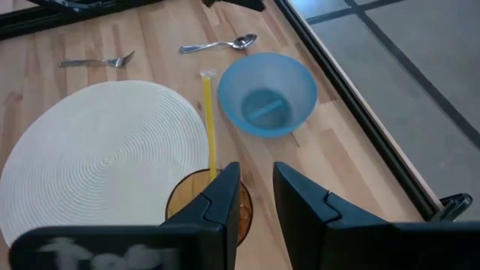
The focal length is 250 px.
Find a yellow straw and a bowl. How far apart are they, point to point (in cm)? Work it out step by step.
Yellow straw: pixel (205, 79), depth ≈ 51.3 cm
Bowl: pixel (267, 87), depth ≈ 50.6 cm
Difference across the image ≈ 12.9 cm
Depth difference = 51.3 - 50.6 = 0.7 cm
Distance = √(difference across the image² + depth difference²) = √(12.9² + 0.7²) = 12.9 cm
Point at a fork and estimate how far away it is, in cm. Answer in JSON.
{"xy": [118, 62], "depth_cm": 55.0}
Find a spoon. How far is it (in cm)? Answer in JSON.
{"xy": [244, 40], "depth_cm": 56.9}
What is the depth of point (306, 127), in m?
0.464
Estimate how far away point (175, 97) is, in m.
0.502
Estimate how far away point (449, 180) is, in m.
1.231
